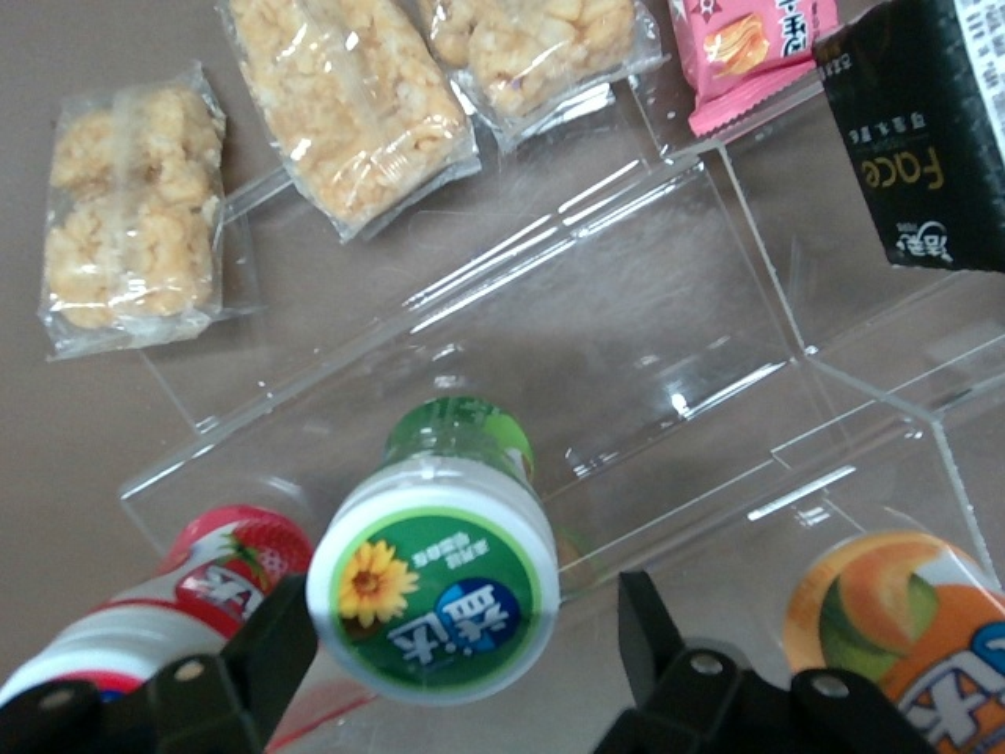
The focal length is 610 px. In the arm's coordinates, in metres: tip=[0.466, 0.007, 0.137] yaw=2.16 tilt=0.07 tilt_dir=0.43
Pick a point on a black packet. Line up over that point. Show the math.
Black packet: pixel (913, 74)
Spot straight below the gripper: (471, 585)
Gap right in the picture ~ 0.110 m
Gap up in the picture ~ 0.123 m
Picture right, in the arm's axes = (cos(yaw), sin(yaw)) = (cos(2.16), sin(2.16)) = (-0.556, 0.831)
Picture up, in the arm's axes = (-sin(yaw), cos(yaw)) = (-0.831, -0.556)
Move = gap right * picture right + gap up * picture up = 0.110 * (-0.556, 0.831) + 0.123 * (-0.831, -0.556) = (-0.163, 0.023) m
Target = tip + move = (0.466, 0.007) + (-0.163, 0.023) = (0.303, 0.030) m
Length of the move = sqrt((-0.163)**2 + 0.023**2) = 0.165 m
Lined up already (within 0.02 m)? 0.165 >= 0.02, so no
